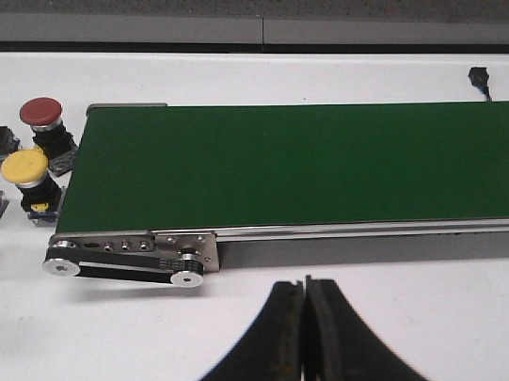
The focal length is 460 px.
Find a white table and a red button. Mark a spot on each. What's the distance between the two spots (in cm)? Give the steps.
White table: pixel (470, 321), depth ≈ 42.3 cm
Red button: pixel (42, 117), depth ≈ 44.5 cm
Gap in the image plane ≈ 44.4 cm
Depth gap = 44.5 - 42.3 = 2.2 cm
Total distance = √(gap in the image plane² + depth gap²) = √(44.4² + 2.2²) = 44.5 cm
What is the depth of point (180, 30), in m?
0.613
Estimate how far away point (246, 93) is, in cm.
58.9
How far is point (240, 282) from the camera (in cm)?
43.5
